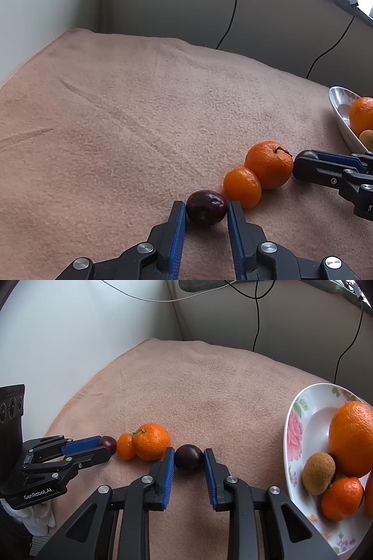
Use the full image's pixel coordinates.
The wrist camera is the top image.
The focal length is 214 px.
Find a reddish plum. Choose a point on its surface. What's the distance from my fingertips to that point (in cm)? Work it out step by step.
Where the fingertips would meet: at (206, 208), depth ≈ 13.1 cm
Reddish plum: at (206, 208), depth ≈ 11.8 cm
Forward = object depth - fingertip depth = 11.8 - 13.1 = -1.3 cm
Right of the fingertips ≈ 0.0 cm
Down from the fingertips ≈ -0.3 cm
Total distance = √(forward² + right² + down²) = √((-1.3)² + 0.0² + (-0.3)²) = 1.3 cm
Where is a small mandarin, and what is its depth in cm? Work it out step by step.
Position in the image: (242, 187)
Edge pixels: (225, 175), (260, 198)
Apparent size = √((260 - 225)² + (198 - 175)²) = 42 px
Physical size ≈ 2.9 cm
Depth = focal length × physical size / apparent size = 214 × 2.9 / 42 = 14.8 cm
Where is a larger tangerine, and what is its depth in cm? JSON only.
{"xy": [268, 164], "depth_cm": 14.3}
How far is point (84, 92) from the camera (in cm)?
17.0
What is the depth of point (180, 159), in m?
0.15
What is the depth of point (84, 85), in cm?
17.6
